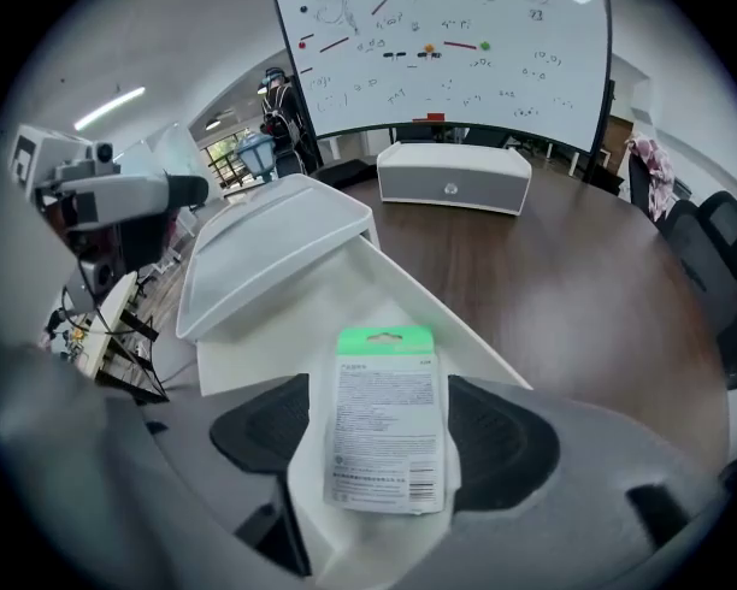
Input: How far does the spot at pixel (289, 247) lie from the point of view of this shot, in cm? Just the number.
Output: 15.2
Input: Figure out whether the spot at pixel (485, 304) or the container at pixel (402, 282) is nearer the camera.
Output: container at pixel (402, 282)
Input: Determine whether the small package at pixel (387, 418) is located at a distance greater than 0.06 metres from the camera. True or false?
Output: true
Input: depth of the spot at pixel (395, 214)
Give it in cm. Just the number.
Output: 28.7
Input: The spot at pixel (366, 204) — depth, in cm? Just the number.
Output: 32.5
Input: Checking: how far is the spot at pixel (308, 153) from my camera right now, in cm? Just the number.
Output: 156.7
